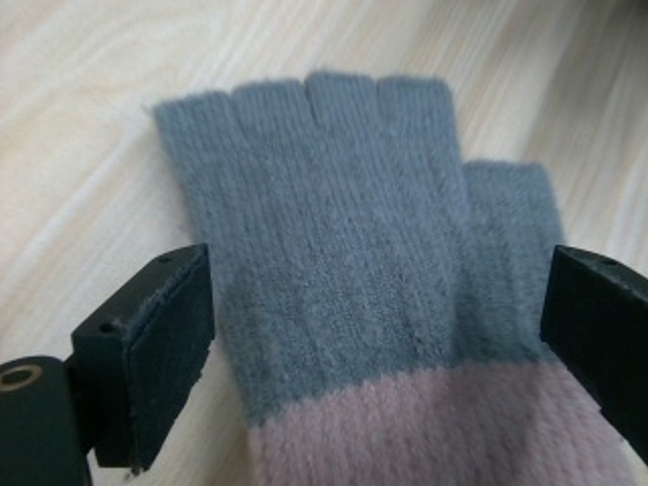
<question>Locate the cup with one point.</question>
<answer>No cup visible.</answer>
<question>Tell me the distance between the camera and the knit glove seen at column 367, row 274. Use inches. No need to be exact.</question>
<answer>5 inches.</answer>
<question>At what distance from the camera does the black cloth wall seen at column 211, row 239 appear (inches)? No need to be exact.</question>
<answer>No black cloth wall in view.</answer>
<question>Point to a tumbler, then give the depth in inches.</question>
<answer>Not in frame.</answer>
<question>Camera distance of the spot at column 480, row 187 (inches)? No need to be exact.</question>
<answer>6 inches.</answer>
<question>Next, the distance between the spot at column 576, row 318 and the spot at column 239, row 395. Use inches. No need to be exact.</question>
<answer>3 inches.</answer>
